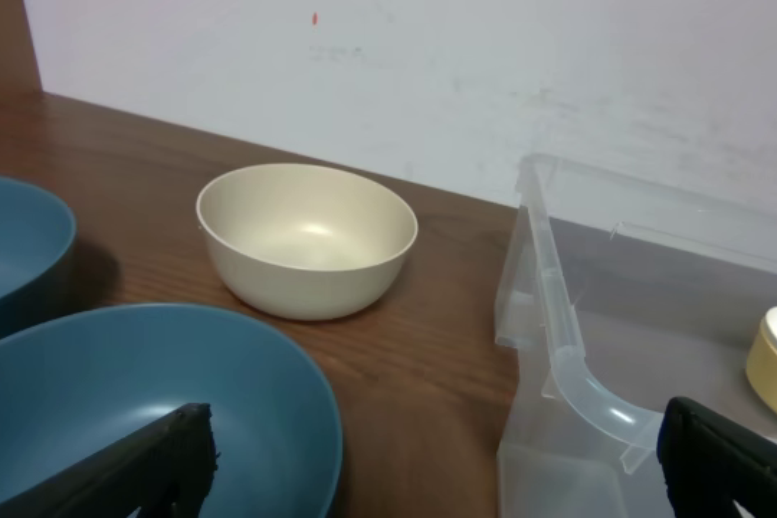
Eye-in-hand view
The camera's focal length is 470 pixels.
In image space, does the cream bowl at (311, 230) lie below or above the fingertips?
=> Above.
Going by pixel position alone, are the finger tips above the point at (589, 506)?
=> Yes.
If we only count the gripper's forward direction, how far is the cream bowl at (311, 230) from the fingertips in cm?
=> 33.5 centimetres.
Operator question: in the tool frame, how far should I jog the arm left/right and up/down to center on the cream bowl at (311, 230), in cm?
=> 10.9 centimetres left, then 9.6 centimetres down.
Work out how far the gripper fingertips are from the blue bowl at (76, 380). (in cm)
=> 23.5 centimetres.
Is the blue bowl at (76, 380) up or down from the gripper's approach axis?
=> Down.
